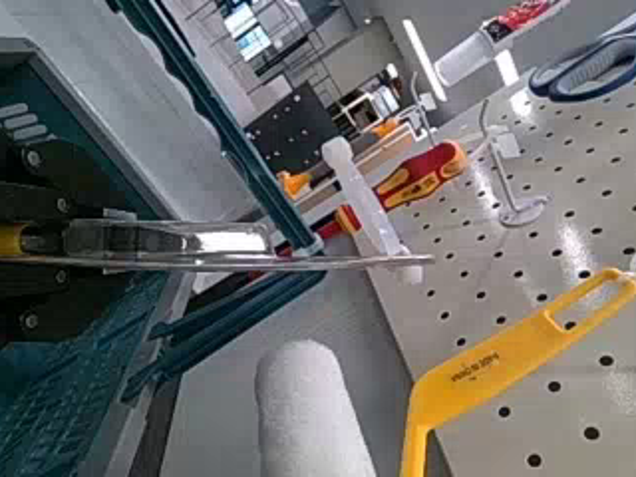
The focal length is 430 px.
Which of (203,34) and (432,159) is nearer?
(432,159)

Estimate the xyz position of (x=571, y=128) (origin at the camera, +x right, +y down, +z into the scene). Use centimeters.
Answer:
(23.4, -10.2, 40.0)

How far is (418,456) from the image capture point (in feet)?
0.503

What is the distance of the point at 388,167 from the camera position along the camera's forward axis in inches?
21.01

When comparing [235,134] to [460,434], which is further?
[460,434]

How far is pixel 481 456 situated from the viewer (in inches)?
8.64

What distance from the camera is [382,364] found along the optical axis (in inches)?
13.71

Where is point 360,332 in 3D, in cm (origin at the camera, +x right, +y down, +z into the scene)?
(3.9, 8.6, 39.1)

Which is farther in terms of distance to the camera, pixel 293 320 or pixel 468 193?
pixel 293 320

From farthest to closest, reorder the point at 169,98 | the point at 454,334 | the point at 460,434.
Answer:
the point at 169,98
the point at 454,334
the point at 460,434

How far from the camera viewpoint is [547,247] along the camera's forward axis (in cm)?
30.3

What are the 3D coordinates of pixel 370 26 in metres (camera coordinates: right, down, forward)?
(0.650, -2.634, 5.345)

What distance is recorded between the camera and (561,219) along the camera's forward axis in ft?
1.042

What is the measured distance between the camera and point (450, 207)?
41.0 centimetres

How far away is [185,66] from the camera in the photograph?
0.182 m

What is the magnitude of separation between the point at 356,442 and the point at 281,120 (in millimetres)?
4369

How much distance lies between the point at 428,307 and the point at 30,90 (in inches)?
14.36

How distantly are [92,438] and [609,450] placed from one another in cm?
23.5

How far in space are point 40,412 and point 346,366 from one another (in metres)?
0.225

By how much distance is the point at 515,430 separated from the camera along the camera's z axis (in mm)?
221

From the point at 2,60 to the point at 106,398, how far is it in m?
0.281

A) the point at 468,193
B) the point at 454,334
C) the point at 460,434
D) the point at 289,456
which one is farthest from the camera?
the point at 468,193

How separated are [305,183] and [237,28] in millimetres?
5762
